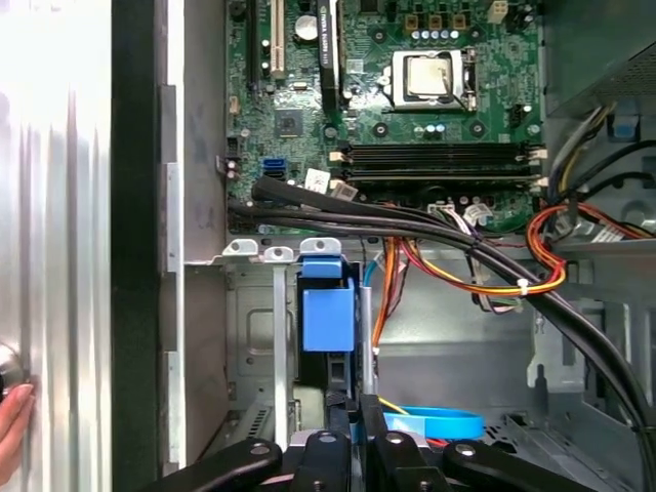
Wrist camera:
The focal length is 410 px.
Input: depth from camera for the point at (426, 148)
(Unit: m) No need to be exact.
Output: 0.30 metres
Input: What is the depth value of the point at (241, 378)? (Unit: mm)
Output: 320 millimetres
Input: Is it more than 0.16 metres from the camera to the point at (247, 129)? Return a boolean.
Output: true
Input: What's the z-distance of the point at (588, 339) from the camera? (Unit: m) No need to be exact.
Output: 0.21 metres
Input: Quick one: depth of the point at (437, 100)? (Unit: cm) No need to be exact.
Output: 31 centimetres
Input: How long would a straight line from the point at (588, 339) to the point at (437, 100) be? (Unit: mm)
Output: 195 millimetres
